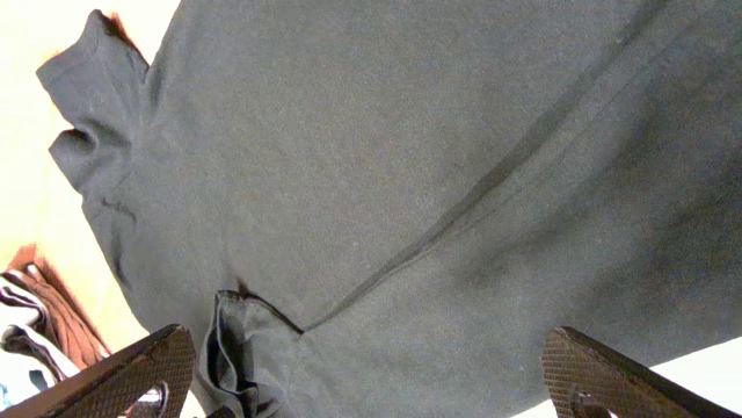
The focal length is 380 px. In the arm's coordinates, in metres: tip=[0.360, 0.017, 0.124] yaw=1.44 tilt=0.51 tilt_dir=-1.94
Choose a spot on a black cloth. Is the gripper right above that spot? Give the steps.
Black cloth: at (442, 168)
Spot straight below the gripper: (485, 206)
Error right in the image ≈ -0.026 m
Error up in the image ≈ 0.018 m
Image right, in the arm's axes = (cos(yaw), sin(yaw)) = (cos(1.44), sin(1.44)) = (0.130, 0.991)
Image up, in the arm's axes = (-sin(yaw), cos(yaw)) = (-0.991, 0.130)
Move = error right * image right + error up * image up = -0.026 * (0.130, 0.991) + 0.018 * (-0.991, 0.130) = (-0.021, -0.023) m
Goal = tip + move = (0.360, 0.017) + (-0.021, -0.023) = (0.339, -0.006) m
Distance to move = sqrt((-0.021)^2 + (-0.023)^2) = 0.031 m
Lined up (within 0.02 m)? 0.031 >= 0.02, so no
